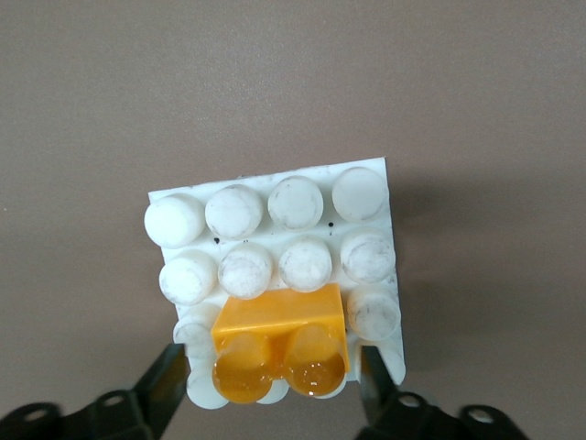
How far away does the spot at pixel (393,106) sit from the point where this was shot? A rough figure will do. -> 18 cm
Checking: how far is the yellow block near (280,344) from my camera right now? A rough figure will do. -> 16 cm
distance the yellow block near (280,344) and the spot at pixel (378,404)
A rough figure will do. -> 5 cm
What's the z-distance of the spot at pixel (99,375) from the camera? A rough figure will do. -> 22 cm
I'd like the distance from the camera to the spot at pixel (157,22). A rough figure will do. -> 17 cm
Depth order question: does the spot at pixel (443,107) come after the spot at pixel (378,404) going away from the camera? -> Yes
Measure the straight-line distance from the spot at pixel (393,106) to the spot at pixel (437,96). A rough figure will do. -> 2 cm
